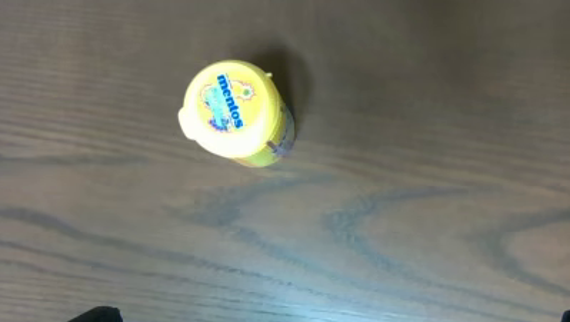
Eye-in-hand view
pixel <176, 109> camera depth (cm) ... 37.1
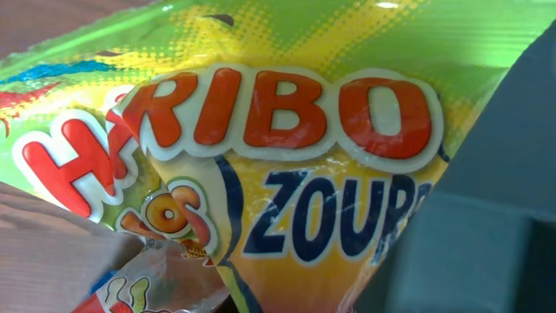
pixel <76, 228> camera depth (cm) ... 25.2
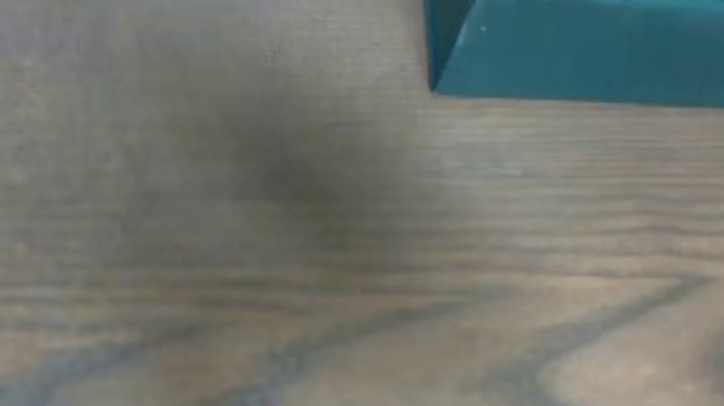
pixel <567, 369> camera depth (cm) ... 33.1
